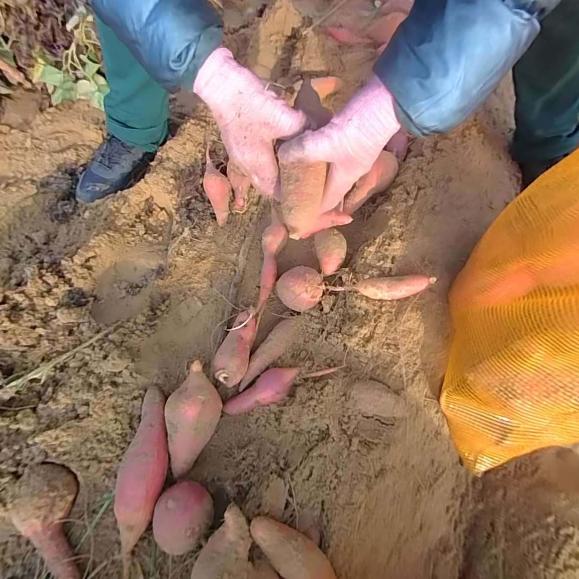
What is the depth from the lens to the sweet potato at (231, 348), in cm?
45.1
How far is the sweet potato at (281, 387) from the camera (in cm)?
43.3
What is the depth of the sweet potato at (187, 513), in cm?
36.3
